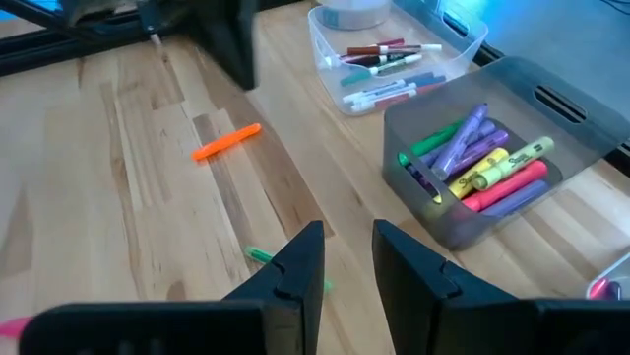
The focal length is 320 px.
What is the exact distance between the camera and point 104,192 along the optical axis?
0.345 meters

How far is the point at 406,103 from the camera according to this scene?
11.87 inches

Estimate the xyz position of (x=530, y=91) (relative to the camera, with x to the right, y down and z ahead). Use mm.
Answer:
(234, -98, 355)

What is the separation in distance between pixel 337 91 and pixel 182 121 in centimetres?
20.8

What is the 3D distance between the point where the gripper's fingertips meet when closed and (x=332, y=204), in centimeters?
22.4

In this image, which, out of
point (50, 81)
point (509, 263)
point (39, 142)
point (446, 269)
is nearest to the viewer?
point (446, 269)

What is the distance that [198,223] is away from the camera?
322mm

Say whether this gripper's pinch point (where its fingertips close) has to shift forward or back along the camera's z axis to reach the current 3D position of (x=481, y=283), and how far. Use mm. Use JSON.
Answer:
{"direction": "back", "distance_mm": 46}

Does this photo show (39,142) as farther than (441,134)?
Yes

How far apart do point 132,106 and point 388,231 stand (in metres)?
0.447

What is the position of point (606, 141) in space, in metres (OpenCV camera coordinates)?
(0.268, -0.035, 0.296)

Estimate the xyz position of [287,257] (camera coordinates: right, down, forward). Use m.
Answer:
(-0.008, 0.019, 0.076)

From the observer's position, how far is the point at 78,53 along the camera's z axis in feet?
1.621

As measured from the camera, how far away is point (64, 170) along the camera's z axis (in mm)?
365

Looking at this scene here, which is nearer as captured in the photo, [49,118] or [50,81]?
[49,118]

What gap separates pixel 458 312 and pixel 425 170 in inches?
8.75

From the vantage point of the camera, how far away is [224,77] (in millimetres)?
464

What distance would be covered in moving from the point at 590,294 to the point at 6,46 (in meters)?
0.793

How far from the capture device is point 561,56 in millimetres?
468

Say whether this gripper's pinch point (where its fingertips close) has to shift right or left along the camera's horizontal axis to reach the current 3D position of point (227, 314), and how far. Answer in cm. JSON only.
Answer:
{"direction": "left", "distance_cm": 2.1}

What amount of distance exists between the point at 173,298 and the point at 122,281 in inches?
2.10

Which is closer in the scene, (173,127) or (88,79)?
(173,127)

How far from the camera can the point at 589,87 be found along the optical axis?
42.7 cm

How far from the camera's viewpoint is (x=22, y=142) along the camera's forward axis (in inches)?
15.44

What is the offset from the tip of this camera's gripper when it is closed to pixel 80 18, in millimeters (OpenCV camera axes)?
(-152, -112, 75)

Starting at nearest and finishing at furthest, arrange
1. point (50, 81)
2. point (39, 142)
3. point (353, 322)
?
point (353, 322) < point (39, 142) < point (50, 81)

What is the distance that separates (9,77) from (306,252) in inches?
24.72
